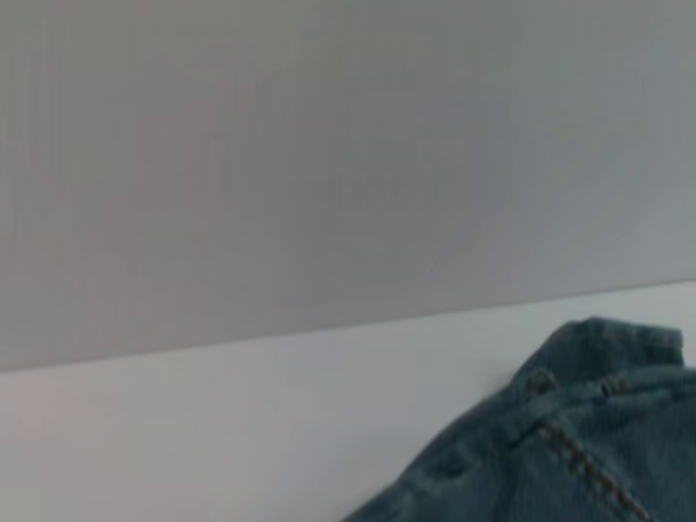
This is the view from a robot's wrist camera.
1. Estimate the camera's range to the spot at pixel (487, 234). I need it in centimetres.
44.0 cm
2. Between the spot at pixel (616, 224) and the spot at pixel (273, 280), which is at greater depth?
the spot at pixel (616, 224)
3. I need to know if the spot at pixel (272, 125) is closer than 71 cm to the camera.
yep
